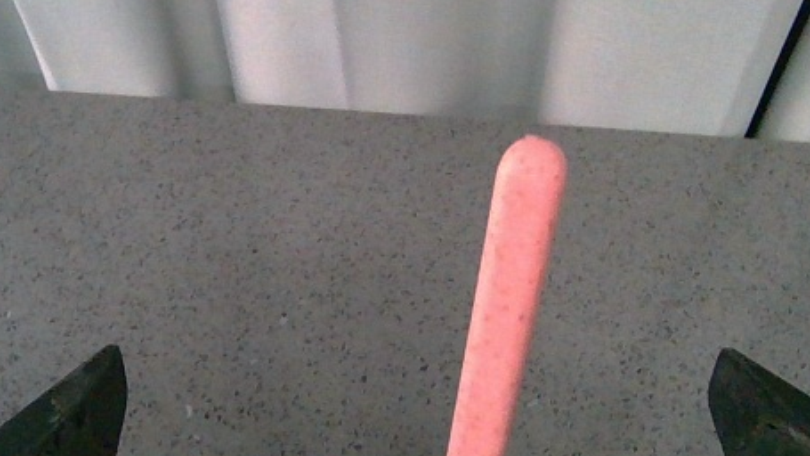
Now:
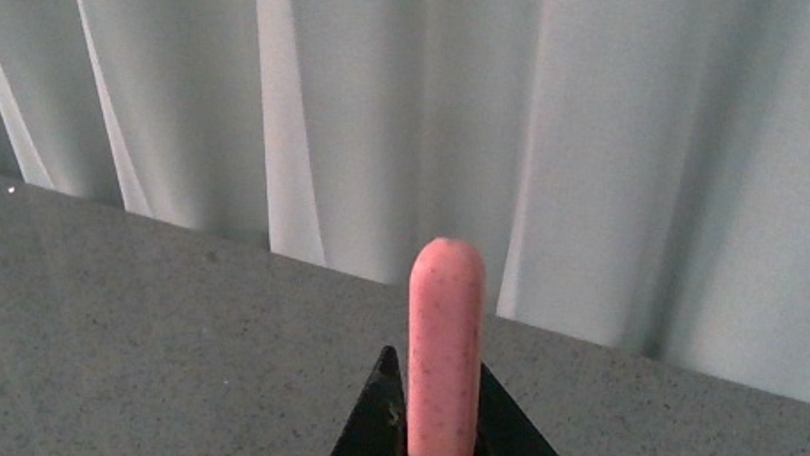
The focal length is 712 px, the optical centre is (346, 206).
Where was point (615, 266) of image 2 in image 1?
[122, 13]
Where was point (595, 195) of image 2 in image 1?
out of view
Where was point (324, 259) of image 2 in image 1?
out of view
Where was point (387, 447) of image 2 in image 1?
on the gripper
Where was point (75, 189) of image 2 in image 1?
out of view
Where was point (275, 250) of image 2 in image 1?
out of view
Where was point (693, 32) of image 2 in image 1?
out of view
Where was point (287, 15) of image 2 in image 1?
out of view
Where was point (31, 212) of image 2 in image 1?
out of view
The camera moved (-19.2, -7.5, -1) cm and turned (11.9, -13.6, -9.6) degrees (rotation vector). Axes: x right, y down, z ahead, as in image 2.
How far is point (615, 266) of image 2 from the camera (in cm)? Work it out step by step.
Same point in image 1: (122, 13)
Lens distortion: small
With the camera's turn undone = (122, 13) rotated by (-11.9, 13.6, 9.6) degrees = (323, 152)
Disparity in x = 323 - 615 = -292 px
Pixels from centre = 323 - 346 = -23 px
Depth = (focal length * move right - pixels from centre * move ahead) / disparity = (712 * (-19.2) - (-23) * (-1)) / (-292) = (-13670.4 - 23) / (-292) = -13693.4 / (-292) = 46.9 cm
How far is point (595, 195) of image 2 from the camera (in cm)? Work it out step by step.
Same point in image 1: out of view, so can't triangulate
Depth by eye: about 43.3 cm
